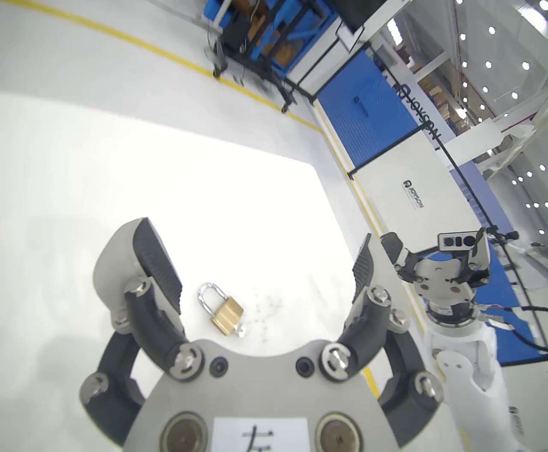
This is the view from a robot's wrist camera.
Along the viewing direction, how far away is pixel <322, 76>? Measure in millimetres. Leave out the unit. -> 2985
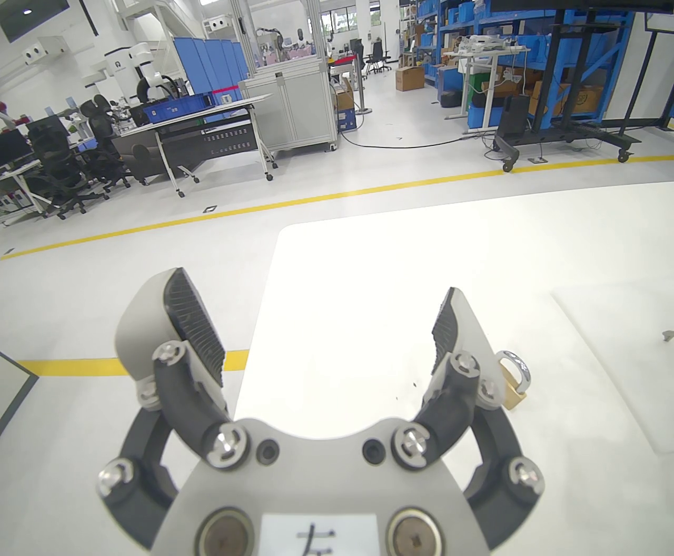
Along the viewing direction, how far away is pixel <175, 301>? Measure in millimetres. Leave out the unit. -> 91
